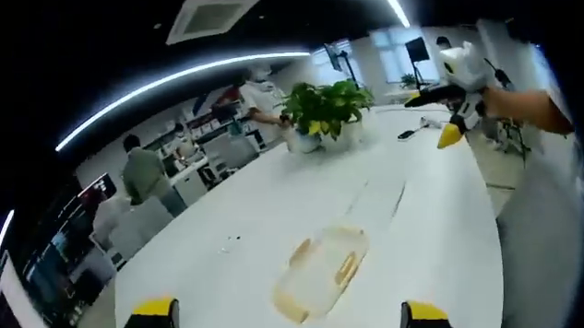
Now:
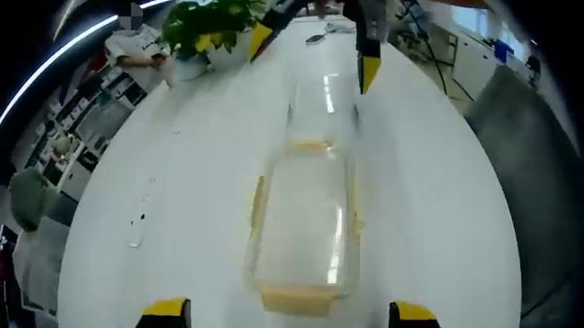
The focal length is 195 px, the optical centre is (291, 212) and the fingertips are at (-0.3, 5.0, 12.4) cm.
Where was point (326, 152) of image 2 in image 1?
[358, 236]
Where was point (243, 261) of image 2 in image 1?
[274, 284]
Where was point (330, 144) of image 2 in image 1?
[362, 233]
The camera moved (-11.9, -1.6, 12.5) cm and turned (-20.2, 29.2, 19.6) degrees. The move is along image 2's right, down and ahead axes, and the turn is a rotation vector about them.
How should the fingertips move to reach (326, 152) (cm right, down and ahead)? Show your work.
Same point in image 1: (358, 236)
Lens distortion: small
Corrected for the turn = (358, 236) rotated by (20.2, -29.2, -19.6) degrees = (249, 160)
Shift in x = 249 - 326 = -77 px
Pixels from centre = 249 - 291 = -42 px
Depth = (focal length * move right - pixels from centre * move ahead) / shift = (195 * (-11.9) - (-42) * 12.5) / (-77) = (-2320.5 - (-525)) / (-77) = -1795.5 / (-77) = 23.3 cm
Right of the camera ~ 4.3 cm
Down from the camera ~ -7.5 cm
From the fingertips = (right, down, depth) - fingertips = (4.3, -7.5, 23.3) - (-0.3, 5.0, 12.4) = (4.6, -12.5, 10.9) cm
Would the fingertips close on that exact spot? no
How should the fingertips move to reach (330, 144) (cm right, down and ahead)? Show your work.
Same point in image 1: (362, 233)
Lens distortion: small
Corrected for the turn = (362, 233) rotated by (20.2, -29.2, -19.6) degrees = (252, 156)
Shift in x = 252 - 330 = -78 px
Pixels from centre = 252 - 291 = -39 px
Depth = (focal length * move right - pixels from centre * move ahead) / shift = (195 * (-11.9) - (-39) * 12.5) / (-78) = (-2320.5 - (-487.5)) / (-78) = -1833 / (-78) = 23.5 cm
Right of the camera ~ 5.0 cm
Down from the camera ~ -8.7 cm
From the fingertips = (right, down, depth) - fingertips = (5.0, -8.7, 23.5) - (-0.3, 5.0, 12.4) = (5.3, -13.7, 11.1) cm
Would the fingertips close on that exact spot? no
